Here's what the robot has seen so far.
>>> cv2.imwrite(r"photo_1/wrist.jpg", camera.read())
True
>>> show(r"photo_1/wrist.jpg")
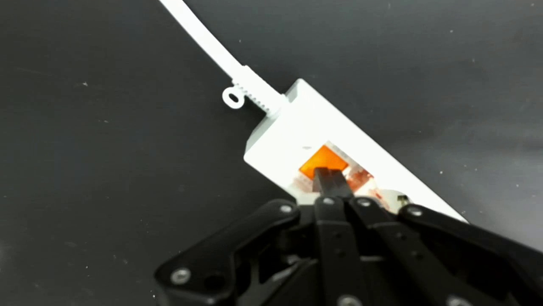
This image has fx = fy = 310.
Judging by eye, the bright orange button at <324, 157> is 170 millimeters from the camera.
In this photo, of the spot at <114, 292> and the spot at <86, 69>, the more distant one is the spot at <114, 292>.
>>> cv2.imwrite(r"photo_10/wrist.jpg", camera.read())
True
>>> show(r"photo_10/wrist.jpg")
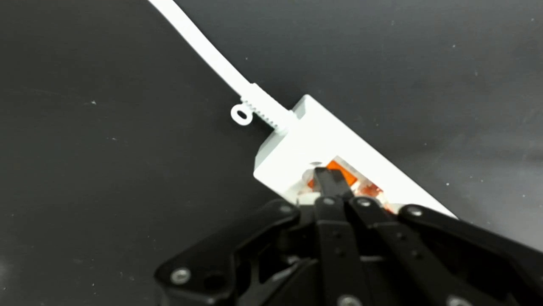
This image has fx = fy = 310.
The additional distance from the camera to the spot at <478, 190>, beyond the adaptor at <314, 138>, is 49 millimeters.
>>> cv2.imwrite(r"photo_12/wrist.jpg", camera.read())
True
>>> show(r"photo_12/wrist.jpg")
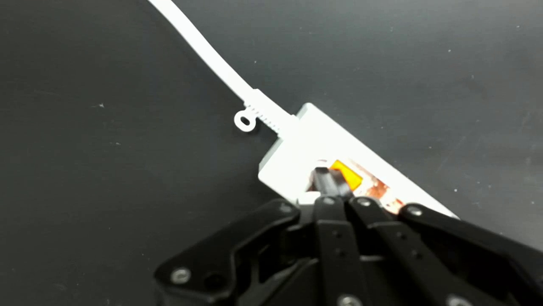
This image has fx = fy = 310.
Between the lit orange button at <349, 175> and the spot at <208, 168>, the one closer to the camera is the lit orange button at <349, 175>.
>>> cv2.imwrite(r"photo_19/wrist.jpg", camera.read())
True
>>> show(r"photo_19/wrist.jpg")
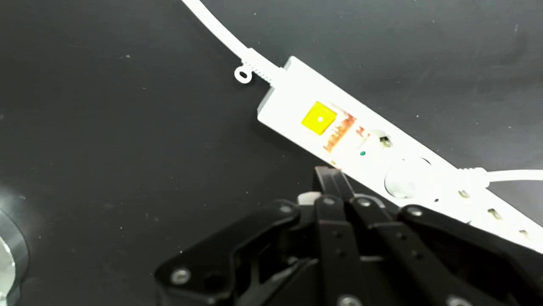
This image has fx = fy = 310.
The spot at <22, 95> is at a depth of 257 millimeters.
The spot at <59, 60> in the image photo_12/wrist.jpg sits 196 millimeters from the camera.
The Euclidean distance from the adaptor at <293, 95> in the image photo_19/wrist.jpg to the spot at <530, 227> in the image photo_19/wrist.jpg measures 254 millimeters.
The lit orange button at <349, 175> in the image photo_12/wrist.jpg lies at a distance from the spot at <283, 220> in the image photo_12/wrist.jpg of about 67 millimeters.
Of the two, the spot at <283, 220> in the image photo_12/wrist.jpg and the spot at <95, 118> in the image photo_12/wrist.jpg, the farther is the spot at <95, 118> in the image photo_12/wrist.jpg.
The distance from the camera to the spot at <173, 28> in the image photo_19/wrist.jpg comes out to 237 millimeters.
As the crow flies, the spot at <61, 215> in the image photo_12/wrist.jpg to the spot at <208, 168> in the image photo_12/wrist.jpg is 113 millimeters.
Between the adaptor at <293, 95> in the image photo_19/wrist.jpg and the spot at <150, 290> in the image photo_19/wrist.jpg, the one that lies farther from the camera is the adaptor at <293, 95> in the image photo_19/wrist.jpg.
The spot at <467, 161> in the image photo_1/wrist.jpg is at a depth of 206 millimeters.
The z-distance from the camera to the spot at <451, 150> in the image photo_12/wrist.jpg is 202 millimeters.
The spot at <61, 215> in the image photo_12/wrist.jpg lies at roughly 222 millimeters from the camera.
